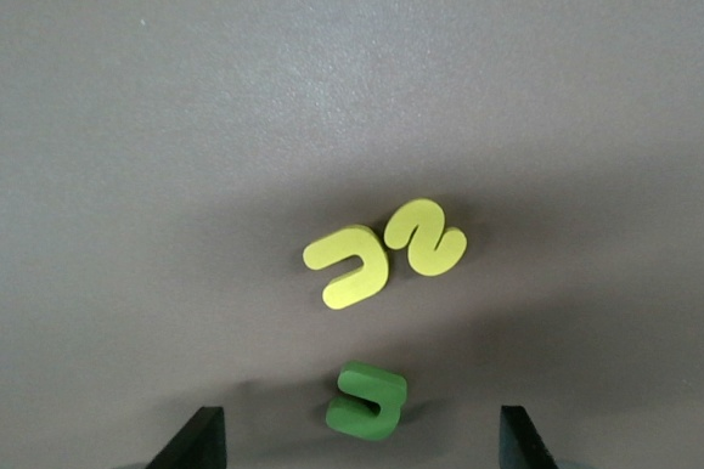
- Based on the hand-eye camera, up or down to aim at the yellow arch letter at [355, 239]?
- up
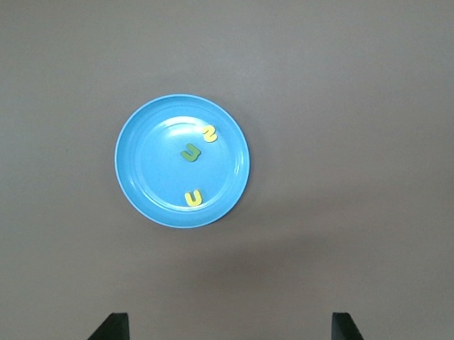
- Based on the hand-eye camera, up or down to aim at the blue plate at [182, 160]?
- up
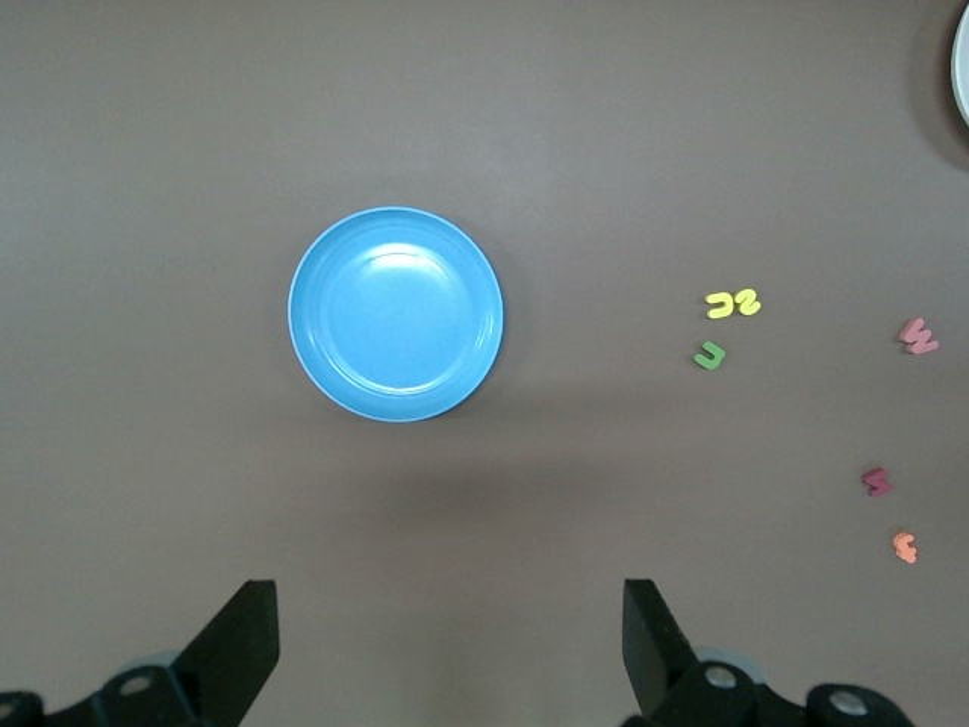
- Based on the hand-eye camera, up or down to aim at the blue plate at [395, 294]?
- up
